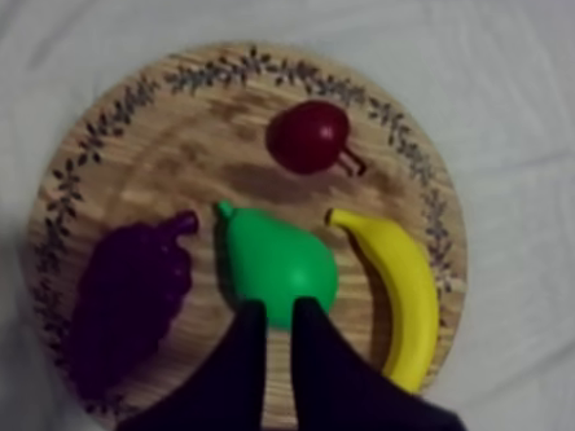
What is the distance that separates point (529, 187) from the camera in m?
0.42

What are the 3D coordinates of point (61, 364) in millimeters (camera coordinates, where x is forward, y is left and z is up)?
(312, 156, -104)

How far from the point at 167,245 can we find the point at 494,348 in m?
0.28

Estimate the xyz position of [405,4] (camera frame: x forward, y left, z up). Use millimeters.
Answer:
(422, -110, 193)

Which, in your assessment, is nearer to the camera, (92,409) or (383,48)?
(92,409)

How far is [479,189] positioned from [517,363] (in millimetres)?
156

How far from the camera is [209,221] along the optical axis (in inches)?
13.94

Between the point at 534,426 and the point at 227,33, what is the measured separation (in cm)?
43.5

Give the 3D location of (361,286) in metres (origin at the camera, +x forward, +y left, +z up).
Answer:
(0.370, -0.056, -0.053)

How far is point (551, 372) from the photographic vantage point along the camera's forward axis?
40.0 centimetres

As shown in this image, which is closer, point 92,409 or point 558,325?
point 92,409

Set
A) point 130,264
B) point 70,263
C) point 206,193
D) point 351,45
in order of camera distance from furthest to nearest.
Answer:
point 351,45 > point 206,193 > point 70,263 > point 130,264

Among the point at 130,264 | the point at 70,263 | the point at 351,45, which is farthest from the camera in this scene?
the point at 351,45

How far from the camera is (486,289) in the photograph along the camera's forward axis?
1.296 ft

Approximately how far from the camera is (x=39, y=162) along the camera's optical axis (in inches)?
13.11

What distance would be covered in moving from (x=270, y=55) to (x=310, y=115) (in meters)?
0.07

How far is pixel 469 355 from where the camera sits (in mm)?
383

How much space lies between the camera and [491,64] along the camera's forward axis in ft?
1.42

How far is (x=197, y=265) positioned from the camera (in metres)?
0.35

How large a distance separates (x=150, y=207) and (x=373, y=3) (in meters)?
0.26

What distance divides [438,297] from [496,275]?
69 millimetres

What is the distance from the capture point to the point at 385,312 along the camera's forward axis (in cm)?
37.1

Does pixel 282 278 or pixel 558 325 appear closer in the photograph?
pixel 282 278
